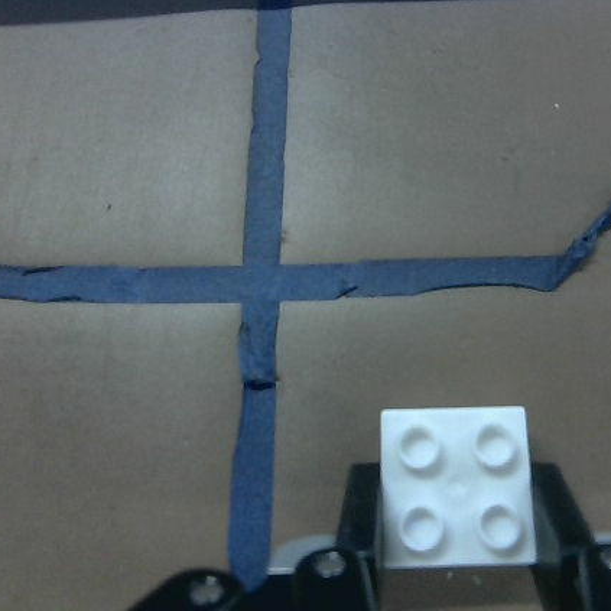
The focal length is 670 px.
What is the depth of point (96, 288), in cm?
17.8
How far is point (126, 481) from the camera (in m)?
0.16
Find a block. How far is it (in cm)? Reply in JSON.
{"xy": [457, 501], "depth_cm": 14.2}
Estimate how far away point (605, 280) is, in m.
0.18
